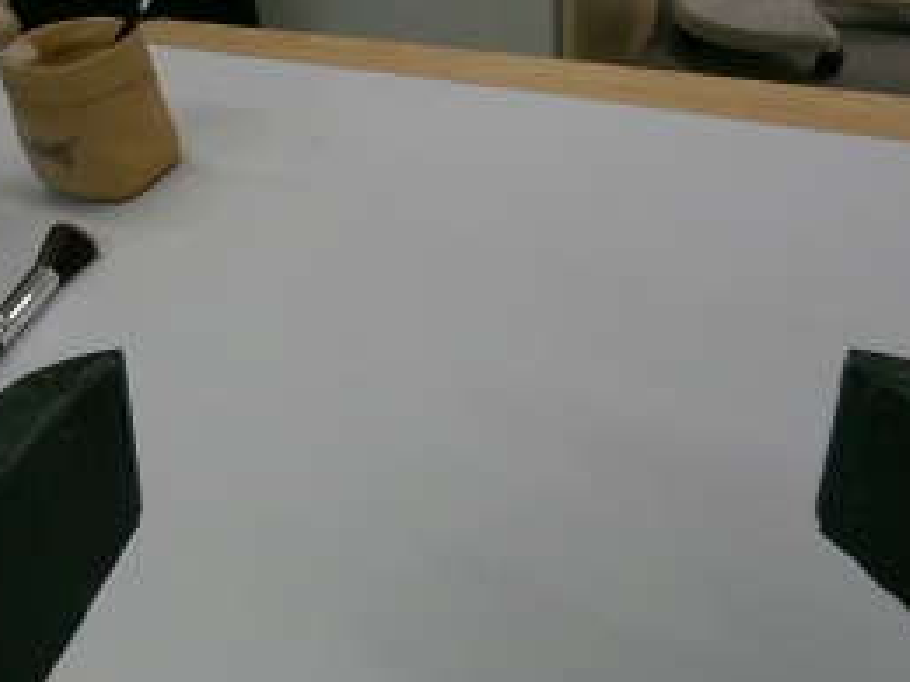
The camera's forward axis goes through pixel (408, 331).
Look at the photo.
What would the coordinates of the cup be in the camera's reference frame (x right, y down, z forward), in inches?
(-6.3, -4.0, 15.2)
